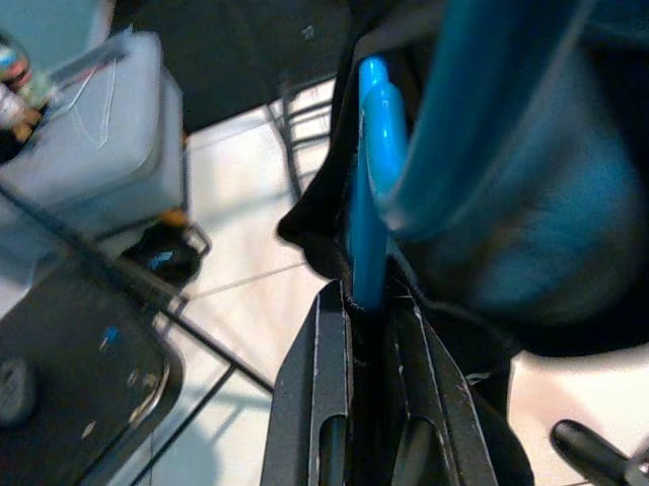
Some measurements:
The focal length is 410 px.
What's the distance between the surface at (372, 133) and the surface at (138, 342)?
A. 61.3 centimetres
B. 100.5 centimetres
A
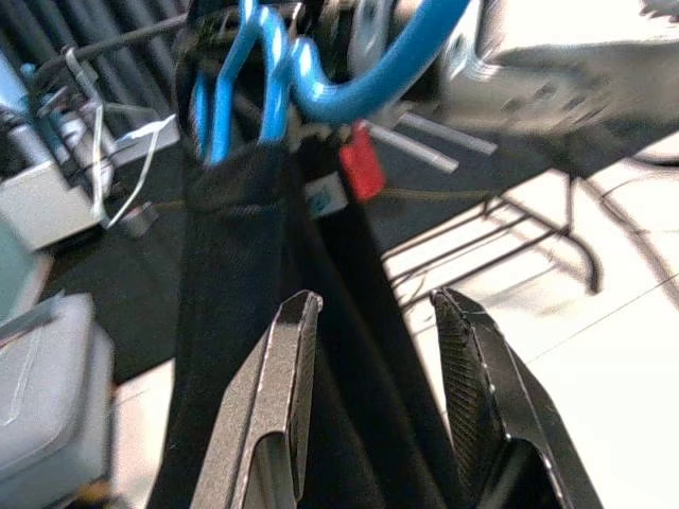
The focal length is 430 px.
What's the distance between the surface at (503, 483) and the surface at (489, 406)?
1.2 centimetres.
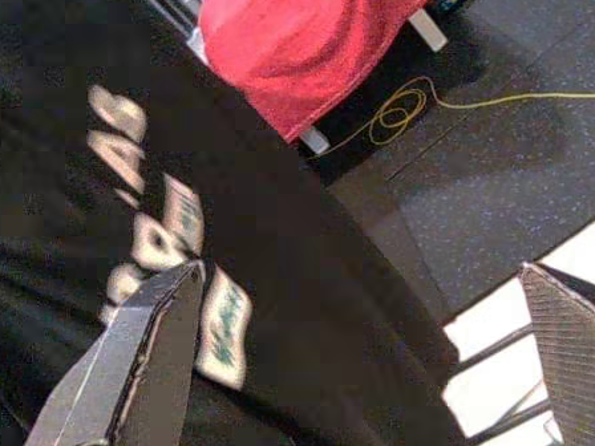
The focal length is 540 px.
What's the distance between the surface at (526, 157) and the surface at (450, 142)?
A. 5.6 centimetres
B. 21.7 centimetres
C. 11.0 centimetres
B
